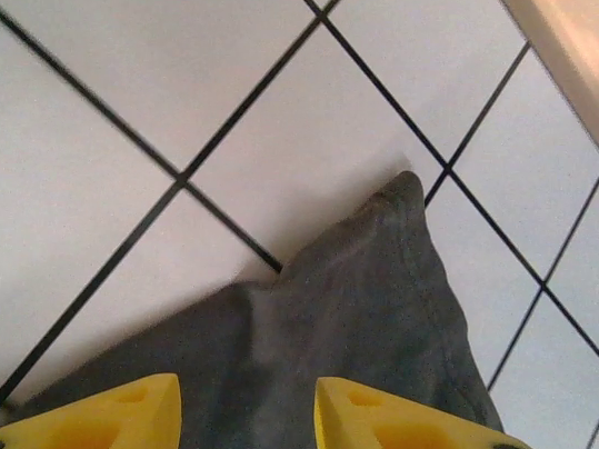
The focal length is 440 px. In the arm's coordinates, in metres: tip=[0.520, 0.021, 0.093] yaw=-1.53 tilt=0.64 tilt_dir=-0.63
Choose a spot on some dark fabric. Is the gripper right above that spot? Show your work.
Dark fabric: at (362, 309)
Spot straight below the gripper: (157, 333)
Error right in the picture ≈ 0.094 m
Error up in the picture ≈ 0.003 m
Picture right, in the arm's axes = (cos(yaw), sin(yaw)) = (cos(-1.53), sin(-1.53)) = (0.041, -0.999)
Picture up, in the arm's axes = (-sin(yaw), cos(yaw)) = (0.999, 0.041)
Move = error right × picture right + error up × picture up = 0.094 × (0.041, -0.999) + 0.003 × (0.999, 0.041) = (0.007, -0.094) m
Goal = tip + move = (0.520, 0.021) + (0.007, -0.094) = (0.527, -0.073) m
Distance to move = √(0.007² + (-0.094)²) = 0.094 m
Lined up (within 0.02 m)? 0.094 ≥ 0.02, so no
